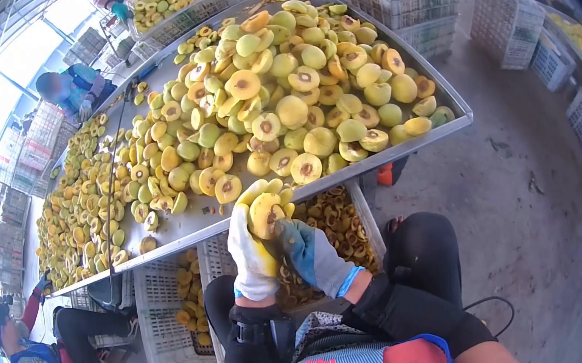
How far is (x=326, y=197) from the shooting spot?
0.734 m

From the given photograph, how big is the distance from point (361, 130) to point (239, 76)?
268 millimetres

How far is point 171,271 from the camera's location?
0.859m

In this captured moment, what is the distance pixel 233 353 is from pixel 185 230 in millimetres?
342

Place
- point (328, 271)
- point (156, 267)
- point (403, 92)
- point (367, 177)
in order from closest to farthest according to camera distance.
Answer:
point (328, 271) → point (403, 92) → point (367, 177) → point (156, 267)

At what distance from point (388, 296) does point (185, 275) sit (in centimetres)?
87.2

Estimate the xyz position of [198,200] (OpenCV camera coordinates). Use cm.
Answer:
(-22.6, 4.4, 53.9)

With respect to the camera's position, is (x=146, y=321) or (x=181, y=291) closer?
(x=146, y=321)

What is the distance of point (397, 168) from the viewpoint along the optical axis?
74.7 centimetres

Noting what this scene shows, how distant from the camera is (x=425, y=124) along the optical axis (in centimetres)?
37.2

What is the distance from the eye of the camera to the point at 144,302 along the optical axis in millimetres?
647

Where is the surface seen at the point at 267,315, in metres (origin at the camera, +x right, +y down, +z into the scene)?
(-0.033, 0.200, 0.307)

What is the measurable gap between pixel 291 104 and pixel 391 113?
0.210 metres

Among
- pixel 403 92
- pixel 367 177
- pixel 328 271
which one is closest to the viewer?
pixel 328 271

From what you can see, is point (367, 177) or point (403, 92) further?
point (367, 177)

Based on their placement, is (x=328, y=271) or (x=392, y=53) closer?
(x=328, y=271)

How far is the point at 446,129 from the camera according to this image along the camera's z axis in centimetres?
37.1

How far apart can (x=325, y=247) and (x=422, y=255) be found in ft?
0.484

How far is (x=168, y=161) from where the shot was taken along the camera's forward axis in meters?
0.539

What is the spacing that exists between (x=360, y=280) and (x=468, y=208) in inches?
27.46

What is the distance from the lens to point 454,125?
1.208 feet

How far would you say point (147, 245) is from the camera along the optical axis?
1.686 ft

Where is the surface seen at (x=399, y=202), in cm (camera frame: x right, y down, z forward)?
(39.5, 7.1, 78.1)
